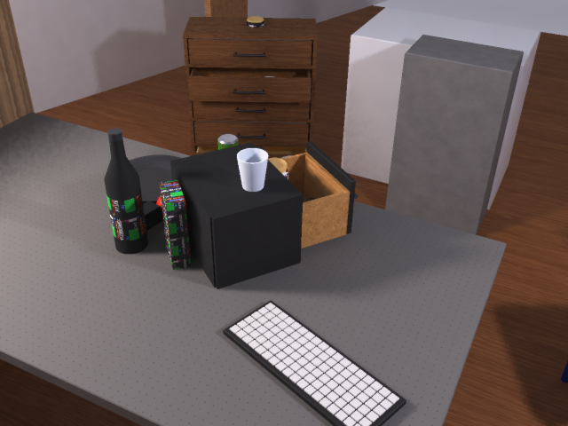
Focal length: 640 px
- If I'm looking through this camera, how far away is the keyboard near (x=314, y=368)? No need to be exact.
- 1.2 metres
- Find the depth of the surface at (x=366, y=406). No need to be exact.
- 1.1 metres
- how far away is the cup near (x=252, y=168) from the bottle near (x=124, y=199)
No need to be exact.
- 0.3 metres
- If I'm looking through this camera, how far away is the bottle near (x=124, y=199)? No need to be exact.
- 1.4 metres
